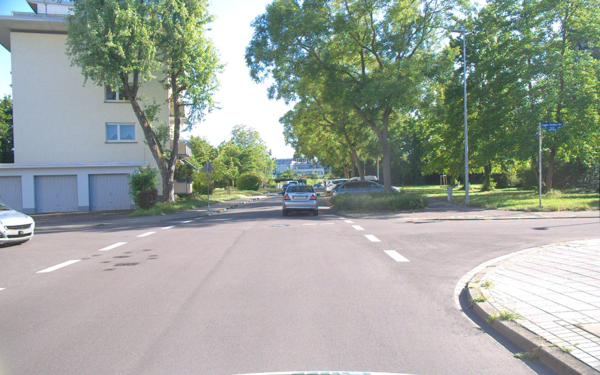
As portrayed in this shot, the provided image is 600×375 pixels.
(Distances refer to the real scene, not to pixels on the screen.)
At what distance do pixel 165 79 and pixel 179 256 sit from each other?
2860cm

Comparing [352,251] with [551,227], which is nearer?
[352,251]

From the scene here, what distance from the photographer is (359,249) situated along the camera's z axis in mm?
11418

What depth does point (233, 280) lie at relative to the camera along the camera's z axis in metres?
8.15

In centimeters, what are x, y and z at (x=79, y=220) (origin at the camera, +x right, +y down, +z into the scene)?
(-1090, 167, 2440)

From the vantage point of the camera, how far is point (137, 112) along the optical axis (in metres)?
32.4

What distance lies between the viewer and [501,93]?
110 ft

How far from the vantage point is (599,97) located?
27.0 m

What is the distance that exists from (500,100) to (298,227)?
1855 centimetres

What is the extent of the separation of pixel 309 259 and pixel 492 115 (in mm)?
24258

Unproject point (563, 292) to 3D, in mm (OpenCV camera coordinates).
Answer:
(3305, 1317, 6455)

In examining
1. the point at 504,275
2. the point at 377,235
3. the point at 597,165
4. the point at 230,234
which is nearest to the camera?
the point at 504,275

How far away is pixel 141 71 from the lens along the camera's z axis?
2994cm

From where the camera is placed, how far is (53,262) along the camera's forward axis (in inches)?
434

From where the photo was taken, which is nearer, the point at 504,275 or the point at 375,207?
the point at 504,275

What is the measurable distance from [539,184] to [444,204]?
26.1ft

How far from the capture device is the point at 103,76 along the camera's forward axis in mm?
30348

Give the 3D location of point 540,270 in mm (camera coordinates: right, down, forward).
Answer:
(3798, 1326, 8144)

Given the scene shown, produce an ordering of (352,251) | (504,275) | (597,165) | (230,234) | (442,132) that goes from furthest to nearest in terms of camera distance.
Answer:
(442,132)
(597,165)
(230,234)
(352,251)
(504,275)

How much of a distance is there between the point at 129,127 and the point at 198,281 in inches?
1234

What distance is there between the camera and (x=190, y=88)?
3554 centimetres

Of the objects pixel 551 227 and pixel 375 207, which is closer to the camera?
pixel 551 227

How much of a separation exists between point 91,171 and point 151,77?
6.50 metres
